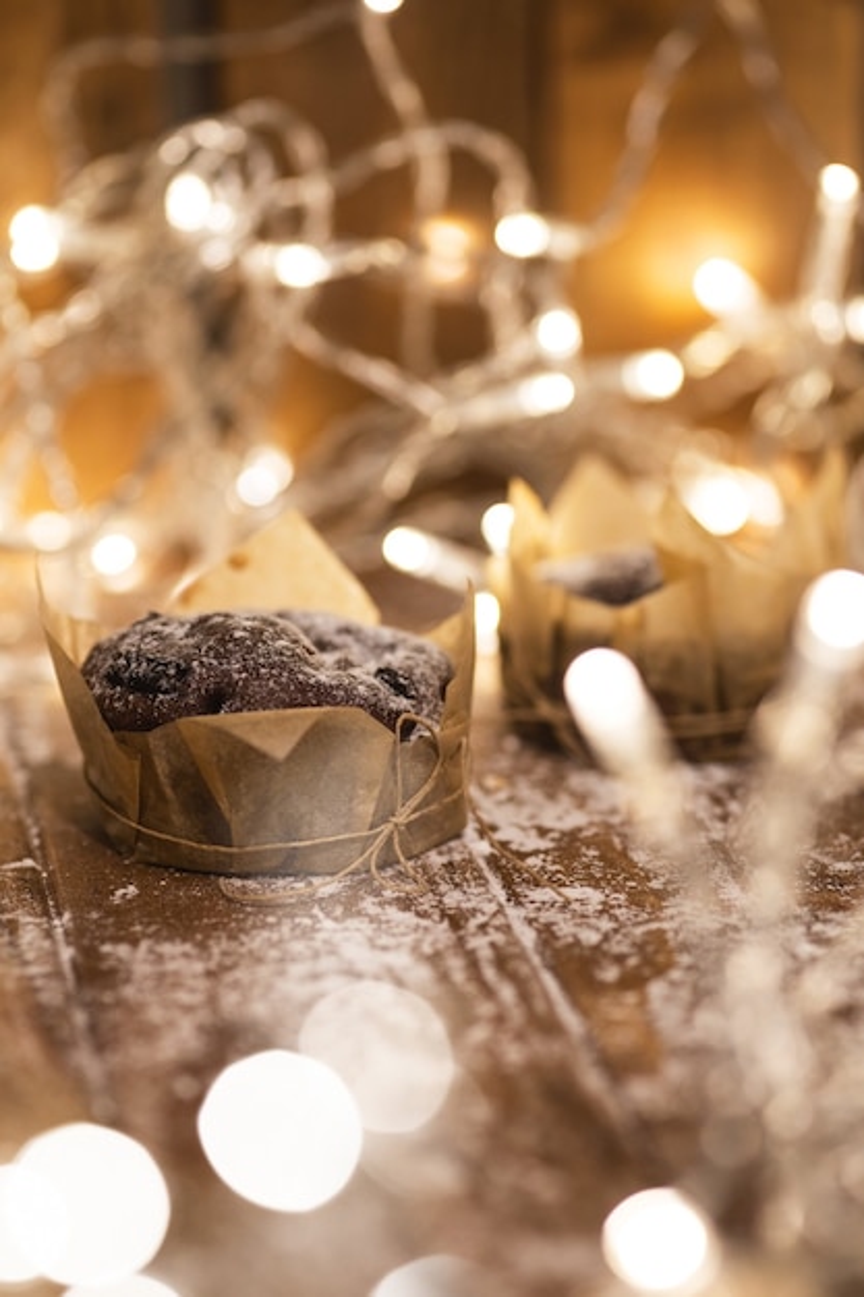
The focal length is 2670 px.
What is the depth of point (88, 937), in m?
0.512
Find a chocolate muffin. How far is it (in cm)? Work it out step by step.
Location: (264, 670)
Edges: (81, 670), (450, 670)
Apparent size = 450 - 81 = 369 px
Actual size ≈ 7.5 cm
Distance from the camera = focal length * actual size / apparent size = 2670 * 7.5 / 369 = 54.3 cm
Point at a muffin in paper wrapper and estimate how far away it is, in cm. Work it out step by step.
Location: (272, 755)
Edges: (69, 709), (467, 771)
Apparent size = sqrt((467 - 69)^2 + (771 - 709)^2) = 403 px
Actual size ≈ 8.0 cm
Distance from the camera = focal length * actual size / apparent size = 2670 * 8.0 / 403 = 53.0 cm
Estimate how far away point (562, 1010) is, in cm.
48.1
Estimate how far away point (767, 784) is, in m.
0.591
